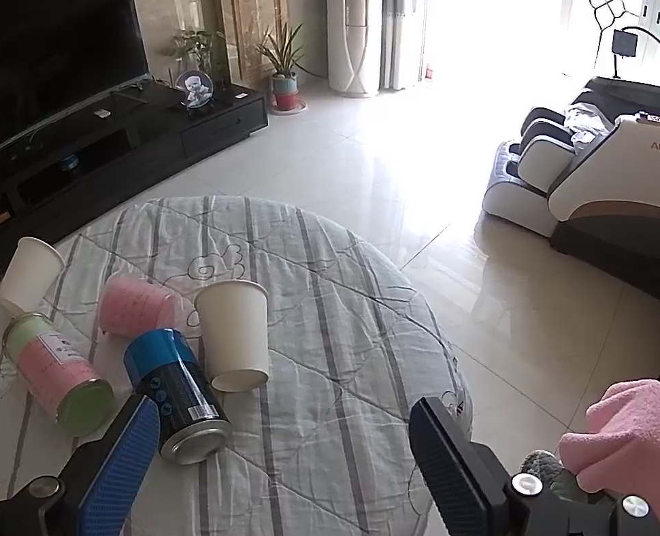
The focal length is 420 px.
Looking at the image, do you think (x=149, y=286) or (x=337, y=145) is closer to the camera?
(x=149, y=286)

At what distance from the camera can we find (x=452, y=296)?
142.5 centimetres

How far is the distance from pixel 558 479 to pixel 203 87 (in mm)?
2049

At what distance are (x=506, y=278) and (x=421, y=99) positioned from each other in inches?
64.07

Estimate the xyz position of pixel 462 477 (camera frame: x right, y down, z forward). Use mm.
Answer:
(30, 44, 79)

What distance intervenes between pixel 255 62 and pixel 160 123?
0.803 m

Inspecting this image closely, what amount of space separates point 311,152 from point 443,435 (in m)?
2.064

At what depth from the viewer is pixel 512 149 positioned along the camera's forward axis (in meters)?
1.800

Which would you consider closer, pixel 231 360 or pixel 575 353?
pixel 231 360

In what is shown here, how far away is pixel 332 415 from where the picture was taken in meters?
0.358

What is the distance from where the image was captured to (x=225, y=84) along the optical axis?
211.7cm

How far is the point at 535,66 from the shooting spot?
2314mm

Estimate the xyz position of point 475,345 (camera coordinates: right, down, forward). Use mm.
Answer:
(475, 241, 1284)

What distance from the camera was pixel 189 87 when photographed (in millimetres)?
1810

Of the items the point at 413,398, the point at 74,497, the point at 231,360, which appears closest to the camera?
the point at 74,497

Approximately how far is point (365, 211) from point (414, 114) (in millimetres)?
1075

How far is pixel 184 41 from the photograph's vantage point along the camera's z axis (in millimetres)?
1901

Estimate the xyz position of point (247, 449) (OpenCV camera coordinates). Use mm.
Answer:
(-69, 155, 331)

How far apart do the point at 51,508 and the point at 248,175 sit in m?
1.934

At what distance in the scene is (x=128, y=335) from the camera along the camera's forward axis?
387 millimetres

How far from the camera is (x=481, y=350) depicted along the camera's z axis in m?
1.268

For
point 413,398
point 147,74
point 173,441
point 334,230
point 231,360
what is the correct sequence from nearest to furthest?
point 173,441, point 231,360, point 413,398, point 334,230, point 147,74

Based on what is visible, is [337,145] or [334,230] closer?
[334,230]
